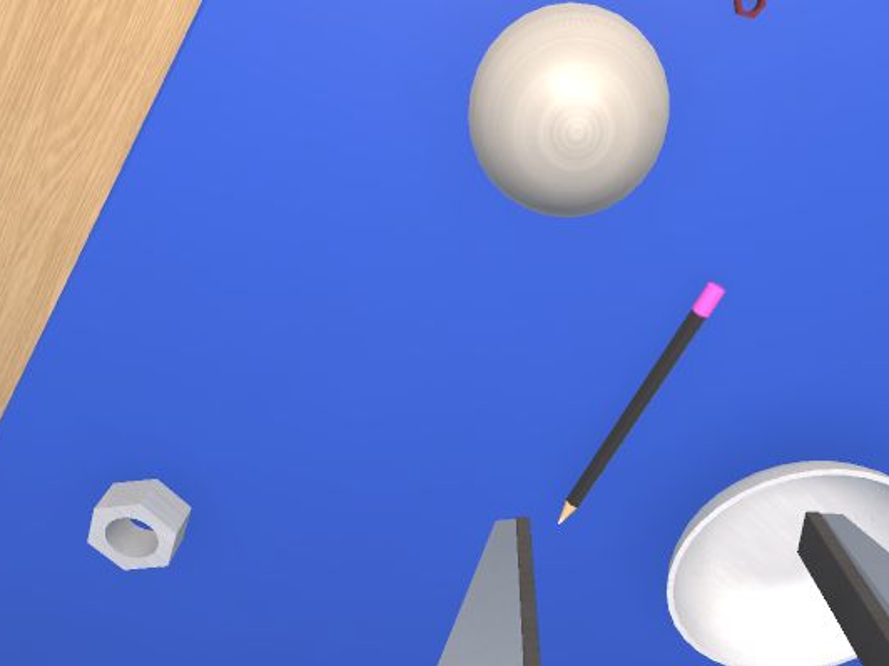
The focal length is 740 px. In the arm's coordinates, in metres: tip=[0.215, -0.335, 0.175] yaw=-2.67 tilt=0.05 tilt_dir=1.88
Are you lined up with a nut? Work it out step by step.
Nut: pixel (752, 12)
Where the gripper would land: (562, 191)
Error right in the picture ≈ 0.070 m
Error up in the picture ≈ 0.046 m
Picture right, in the arm's axes = (cos(yaw), sin(yaw)) = (cos(-2.67), sin(-2.67)) = (-0.891, -0.454)
Picture up, in the arm's axes = (-sin(yaw), cos(yaw)) = (0.454, -0.891)
Move = error right × picture right + error up × picture up = 0.070 × (-0.891, -0.454) + 0.046 × (0.454, -0.891) = (-0.041, -0.073) m
Target = tip + move = (0.215, -0.335) + (-0.041, -0.073) = (0.174, -0.408) m
Length of the move = √((-0.041)² + (-0.073)²) = 0.084 m
Lined up (within 0.02 m)? 0.084 ≥ 0.02, so no
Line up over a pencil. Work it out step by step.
Pencil: pixel (644, 394)
Where the gripper would land: (562, 191)
Error right in the picture ≈ 0.044 m
Error up in the picture ≈ -0.105 m
Picture right, in the arm's axes = (cos(yaw), sin(yaw)) = (cos(-2.67), sin(-2.67)) = (-0.891, -0.454)
Picture up, in the arm's axes = (-sin(yaw), cos(yaw)) = (0.454, -0.891)
Move = error right × picture right + error up × picture up = 0.044 × (-0.891, -0.454) + (-0.105) × (0.454, -0.891) = (-0.087, 0.074) m
Target = tip + move = (0.215, -0.335) + (-0.087, 0.074) = (0.128, -0.261) m
Length of the move = √((-0.087)² + 0.074²) = 0.114 m
Lined up before the move (within 0.02 m)? 0.114 ≥ 0.02, so no
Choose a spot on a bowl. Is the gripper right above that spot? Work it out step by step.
Bowl: pixel (762, 575)
Where the gripper would land: (562, 191)
Error right in the picture ≈ 0.117 m
Error up in the picture ≈ -0.218 m
Picture right, in the arm's axes = (cos(yaw), sin(yaw)) = (cos(-2.67), sin(-2.67)) = (-0.891, -0.454)
Picture up, in the arm's axes = (-sin(yaw), cos(yaw)) = (0.454, -0.891)
Move = error right × picture right + error up × picture up = 0.117 × (-0.891, -0.454) + (-0.218) × (0.454, -0.891) = (-0.203, 0.141) m
Target = tip + move = (0.215, -0.335) + (-0.203, 0.141) = (0.012, -0.194) m
Length of the move = √((-0.203)² + 0.141²) = 0.247 m
Lined up (within 0.02 m)? 0.247 ≥ 0.02, so no
